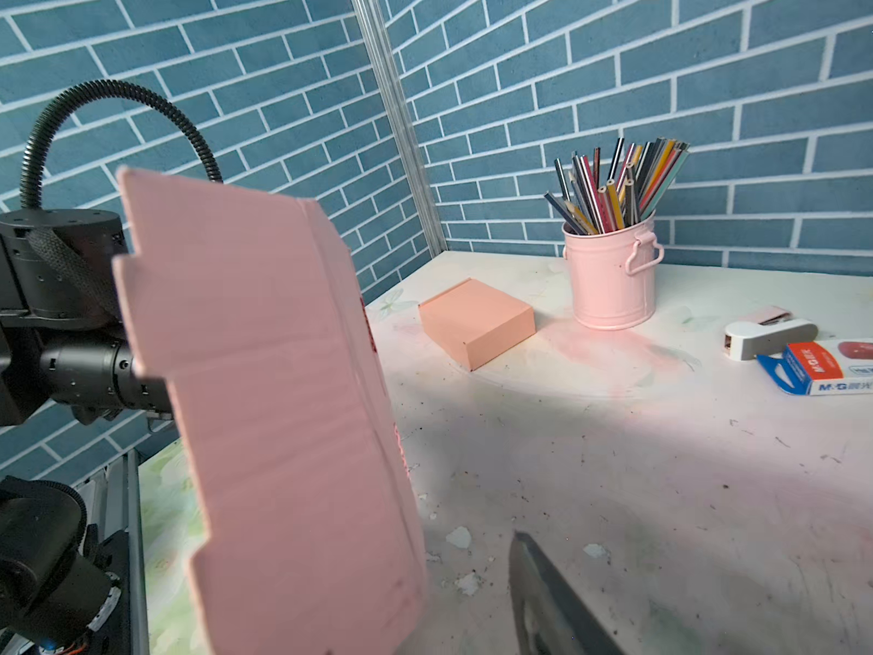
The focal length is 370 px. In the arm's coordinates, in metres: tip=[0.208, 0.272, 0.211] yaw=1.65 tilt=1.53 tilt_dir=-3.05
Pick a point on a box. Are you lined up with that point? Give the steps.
Box: pixel (476, 321)
Where the gripper would land, going straight down: below the picture
Gap right in the picture ≈ 0.052 m
Gap up in the picture ≈ 0.384 m
Picture right, in the arm's axes = (cos(yaw), sin(yaw)) = (cos(1.65), sin(1.65)) = (-0.079, 0.997)
Picture up, in the arm's axes = (-sin(yaw), cos(yaw)) = (-0.997, -0.079)
Move = gap right × picture right + gap up × picture up = 0.052 × (-0.079, 0.997) + 0.384 × (-0.997, -0.079) = (-0.387, 0.022) m
Target = tip + move = (0.208, 0.272) + (-0.387, 0.022) = (-0.179, 0.294) m
Length of the move = √((-0.387)² + 0.022²) = 0.388 m
Lined up (within 0.02 m)? 0.388 ≥ 0.02, so no
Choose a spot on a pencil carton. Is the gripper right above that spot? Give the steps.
Pencil carton: pixel (832, 367)
Where the gripper would land, going straight down: below the picture
Gap right in the picture ≈ 0.306 m
Gap up in the picture ≈ 0.191 m
Picture right, in the arm's axes = (cos(yaw), sin(yaw)) = (cos(1.65), sin(1.65)) = (-0.079, 0.997)
Picture up, in the arm's axes = (-sin(yaw), cos(yaw)) = (-0.997, -0.079)
Move = gap right × picture right + gap up × picture up = 0.306 × (-0.079, 0.997) + 0.191 × (-0.997, -0.079) = (-0.215, 0.290) m
Target = tip + move = (0.208, 0.272) + (-0.215, 0.290) = (-0.007, 0.562) m
Length of the move = √((-0.215)² + 0.290²) = 0.361 m
Lined up (within 0.02 m)? 0.361 ≥ 0.02, so no
